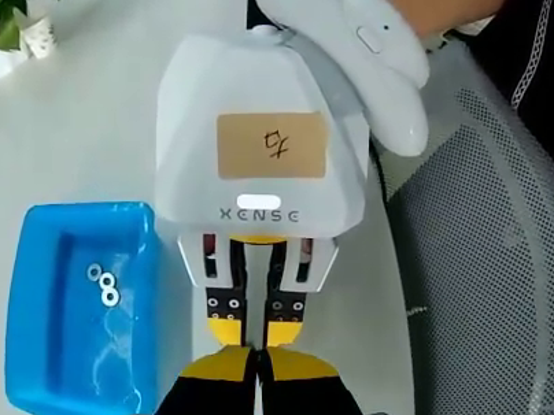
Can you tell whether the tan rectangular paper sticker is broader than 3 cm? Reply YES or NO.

NO

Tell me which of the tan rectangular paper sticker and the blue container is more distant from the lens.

the blue container

